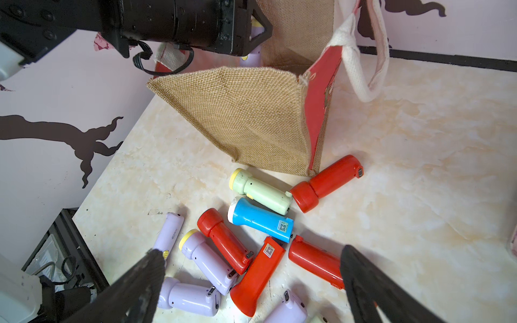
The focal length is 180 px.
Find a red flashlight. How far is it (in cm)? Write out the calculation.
Pixel: (315, 262)
Edges: (313, 273), (326, 251)
Size in pixels = √((326 - 313)² + (273 - 251)²) = 26 px
Physical size ≈ 3.6 cm
Depth = focal length × physical size / size in pixels = 180 × 3.6 / 26 = 24.9 cm
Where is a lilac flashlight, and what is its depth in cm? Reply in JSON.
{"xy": [170, 232], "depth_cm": 38.0}
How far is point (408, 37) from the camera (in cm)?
36.9
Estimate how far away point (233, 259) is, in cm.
31.3
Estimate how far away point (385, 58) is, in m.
0.235
